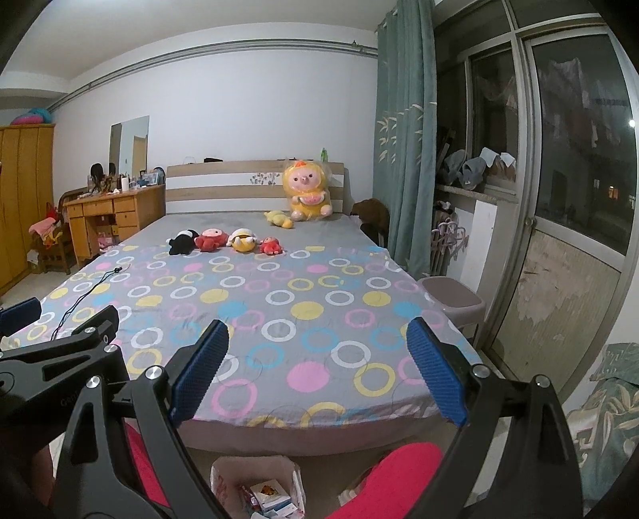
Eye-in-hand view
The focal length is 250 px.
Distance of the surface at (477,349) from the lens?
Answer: 118.6 cm
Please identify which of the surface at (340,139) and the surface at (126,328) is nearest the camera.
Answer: the surface at (126,328)
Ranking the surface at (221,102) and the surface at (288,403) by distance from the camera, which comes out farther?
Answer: the surface at (221,102)
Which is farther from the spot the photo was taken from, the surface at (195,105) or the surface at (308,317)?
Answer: the surface at (195,105)
